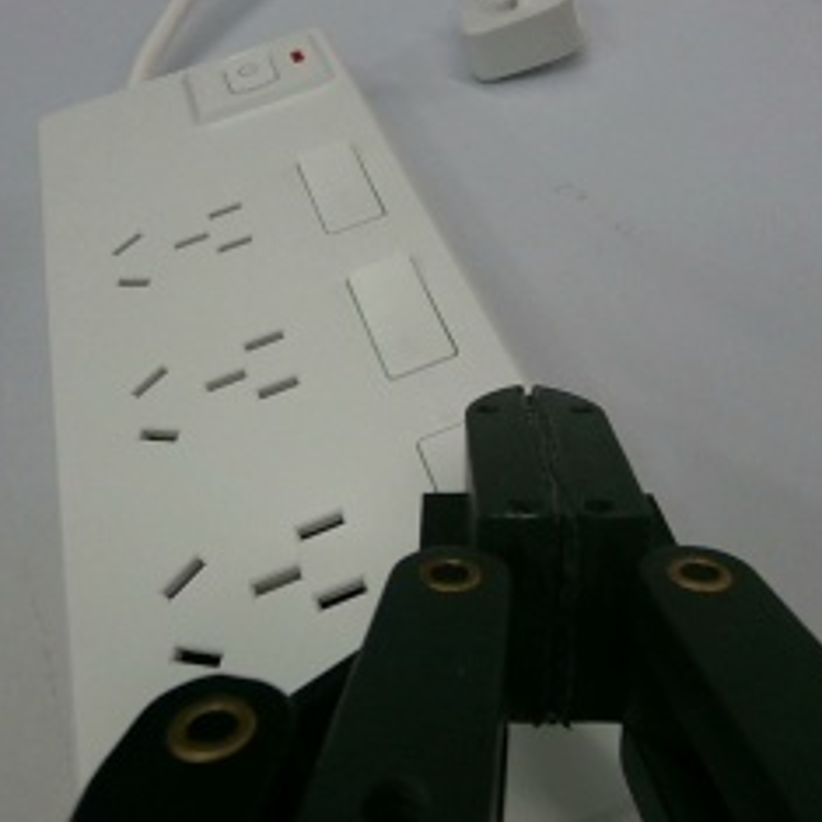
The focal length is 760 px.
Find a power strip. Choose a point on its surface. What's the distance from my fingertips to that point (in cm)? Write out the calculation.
Where the fingertips would meet: pixel (520, 446), depth ≈ 11.2 cm
Power strip: pixel (278, 351), depth ≈ 14.6 cm
Ahead = object depth - fingertip depth = 14.6 - 11.2 = 3.4 cm
Right of the fingertips ≈ -4.4 cm
Down from the fingertips ≈ -1.6 cm
Total distance = √(ahead² + right² + down²) = √(3.4² + (-4.4)² + (-1.6)²) = 5.8 cm
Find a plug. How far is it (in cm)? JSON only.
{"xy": [519, 22], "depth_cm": 21.7}
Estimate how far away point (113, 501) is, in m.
0.131
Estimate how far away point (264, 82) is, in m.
0.200
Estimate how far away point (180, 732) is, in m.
0.055
